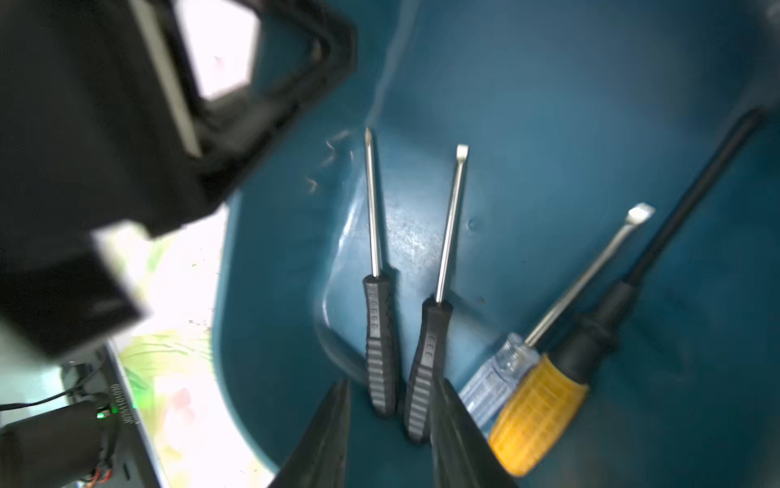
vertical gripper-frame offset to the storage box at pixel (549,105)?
Shift 8.4 cm up to line up.

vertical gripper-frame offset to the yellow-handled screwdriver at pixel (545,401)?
Shift 2.0 cm down to line up.

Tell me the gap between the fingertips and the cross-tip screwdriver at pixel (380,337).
About 4.6 cm.

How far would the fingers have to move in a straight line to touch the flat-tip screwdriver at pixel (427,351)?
Around 4.3 cm, I'd say.

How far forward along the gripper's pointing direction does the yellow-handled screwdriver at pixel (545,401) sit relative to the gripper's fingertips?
Around 1.3 cm forward.

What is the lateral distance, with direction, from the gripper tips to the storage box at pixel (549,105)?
About 6.7 cm to the right, I think.

